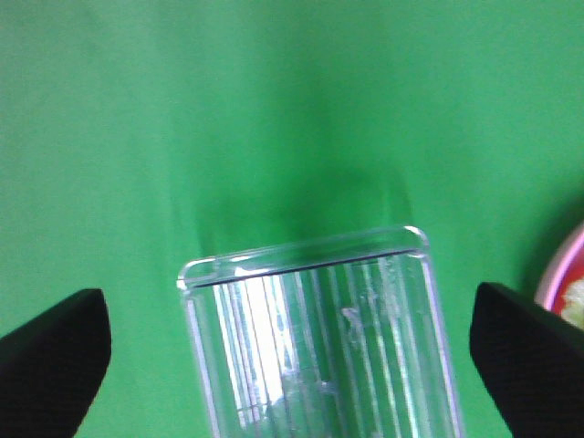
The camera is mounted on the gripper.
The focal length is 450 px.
Operator: Can you tell if the surface at (x=509, y=151) is more than 40 cm away from the camera?
Robot: No.
Operator: Work out which of the surface at (x=20, y=200) and the surface at (x=553, y=346) is closer to the camera.
Robot: The surface at (x=553, y=346).
Operator: Is the surface at (x=434, y=26) nearer than 63 cm to the camera or not?
Robot: Yes.
Operator: Are the camera and the surface at (x=359, y=363) separated by more than 54 cm?
Robot: No.
